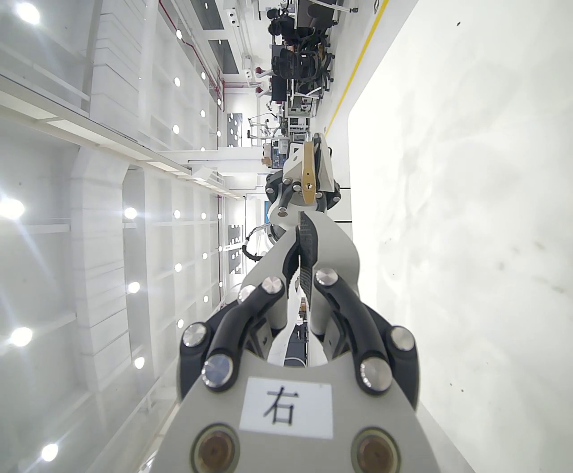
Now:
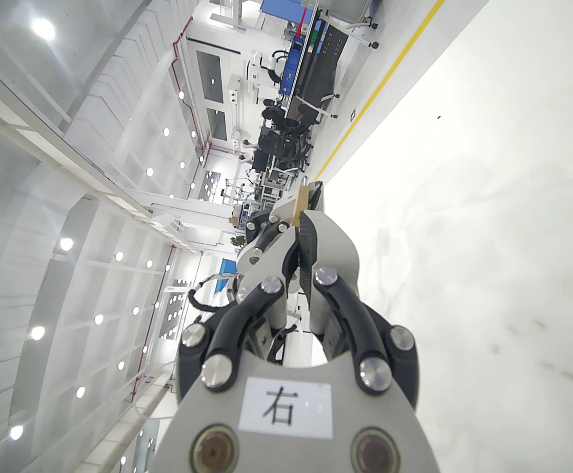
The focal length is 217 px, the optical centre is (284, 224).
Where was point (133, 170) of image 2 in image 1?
[161, 131]
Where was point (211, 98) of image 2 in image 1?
[209, 27]
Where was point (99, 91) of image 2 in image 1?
[102, 58]
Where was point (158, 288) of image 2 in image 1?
[217, 234]
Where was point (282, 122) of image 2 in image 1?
[293, 34]
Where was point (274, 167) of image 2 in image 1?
[295, 93]
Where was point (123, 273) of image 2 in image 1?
[185, 228]
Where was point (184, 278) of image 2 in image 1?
[236, 223]
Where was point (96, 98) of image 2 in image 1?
[103, 67]
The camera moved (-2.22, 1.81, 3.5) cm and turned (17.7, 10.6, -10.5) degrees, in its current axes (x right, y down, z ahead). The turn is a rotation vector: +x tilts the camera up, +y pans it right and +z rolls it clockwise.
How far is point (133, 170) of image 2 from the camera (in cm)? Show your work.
In image 1: (161, 131)
Lens distortion: small
Without the rotation = (161, 131) rotated by (-17.7, -10.6, 10.5) degrees = (132, 172)
Parallax in y = 172 − 170 = 2 px, too small to triangulate
Estimated depth ≈ 394.7 cm
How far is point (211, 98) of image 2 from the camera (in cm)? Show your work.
In image 1: (209, 27)
Lens distortion: too large to triangulate
Estimated depth ≈ 563.3 cm
